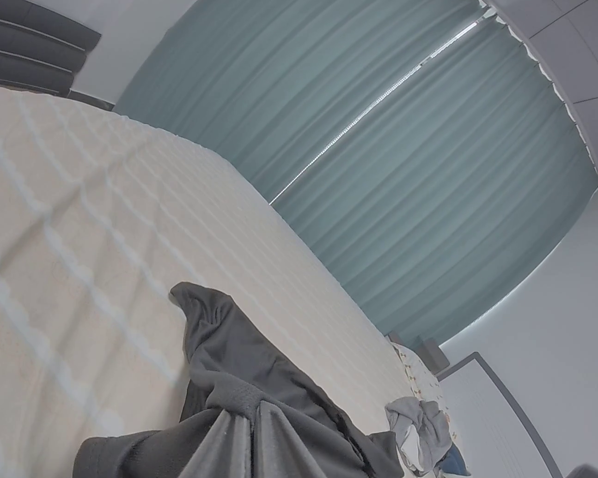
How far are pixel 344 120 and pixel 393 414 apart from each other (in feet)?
5.224

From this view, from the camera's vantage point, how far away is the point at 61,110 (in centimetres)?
29.8

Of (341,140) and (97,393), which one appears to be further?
(341,140)

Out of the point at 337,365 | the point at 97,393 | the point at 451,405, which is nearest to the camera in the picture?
the point at 97,393

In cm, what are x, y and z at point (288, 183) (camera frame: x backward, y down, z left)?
(-163.4, -37.4, 6.7)

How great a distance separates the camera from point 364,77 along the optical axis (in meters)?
1.485

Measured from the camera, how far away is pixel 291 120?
1569mm

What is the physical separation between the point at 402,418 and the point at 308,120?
64.42 inches

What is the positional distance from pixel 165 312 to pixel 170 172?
0.418 m

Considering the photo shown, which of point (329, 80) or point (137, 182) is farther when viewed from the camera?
point (329, 80)

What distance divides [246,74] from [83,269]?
5.973ft

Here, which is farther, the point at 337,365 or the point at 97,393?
the point at 337,365

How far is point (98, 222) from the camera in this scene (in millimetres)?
227

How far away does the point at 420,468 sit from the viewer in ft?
1.340

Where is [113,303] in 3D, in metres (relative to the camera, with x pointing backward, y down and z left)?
(-0.177, 0.055, 0.173)

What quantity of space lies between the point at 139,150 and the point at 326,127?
132.2 cm

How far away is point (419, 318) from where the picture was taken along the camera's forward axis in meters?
1.706

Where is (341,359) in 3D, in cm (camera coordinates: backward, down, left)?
(-55.5, 29.4, -11.5)

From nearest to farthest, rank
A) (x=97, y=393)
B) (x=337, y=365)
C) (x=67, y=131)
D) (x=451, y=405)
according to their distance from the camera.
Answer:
1. (x=97, y=393)
2. (x=67, y=131)
3. (x=337, y=365)
4. (x=451, y=405)

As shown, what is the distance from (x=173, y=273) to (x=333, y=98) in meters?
1.629

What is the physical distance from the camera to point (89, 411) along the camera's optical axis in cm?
9.5

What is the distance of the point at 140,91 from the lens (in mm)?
1593

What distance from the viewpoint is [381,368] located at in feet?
2.699
